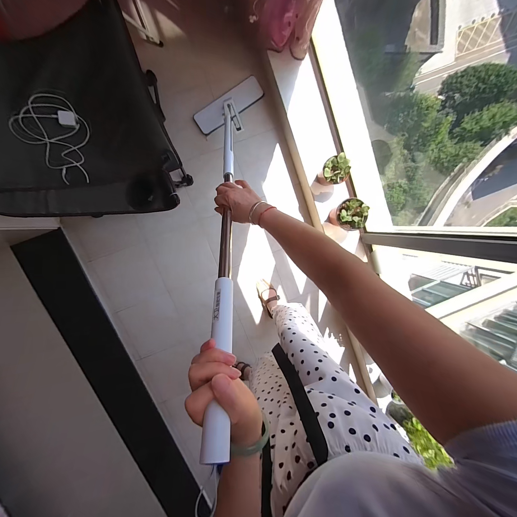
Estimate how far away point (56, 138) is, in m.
0.74
